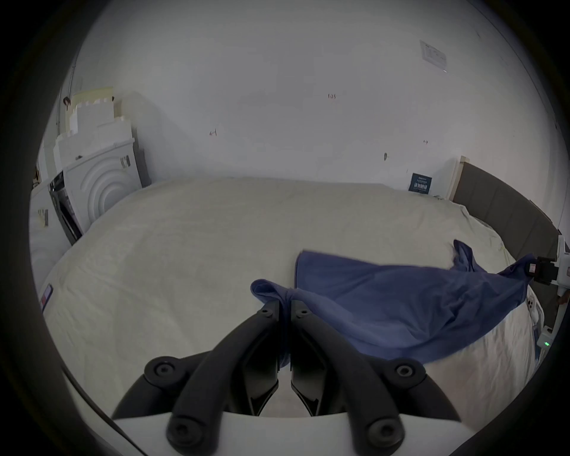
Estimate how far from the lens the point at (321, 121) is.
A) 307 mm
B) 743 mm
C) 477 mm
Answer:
B) 743 mm
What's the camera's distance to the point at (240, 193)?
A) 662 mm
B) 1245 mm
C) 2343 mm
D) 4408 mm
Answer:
A) 662 mm
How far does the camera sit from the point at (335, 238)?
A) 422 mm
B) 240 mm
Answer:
A) 422 mm
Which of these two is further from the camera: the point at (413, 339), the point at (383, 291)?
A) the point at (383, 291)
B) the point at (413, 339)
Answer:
A) the point at (383, 291)
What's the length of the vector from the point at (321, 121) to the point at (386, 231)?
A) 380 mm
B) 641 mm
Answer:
B) 641 mm
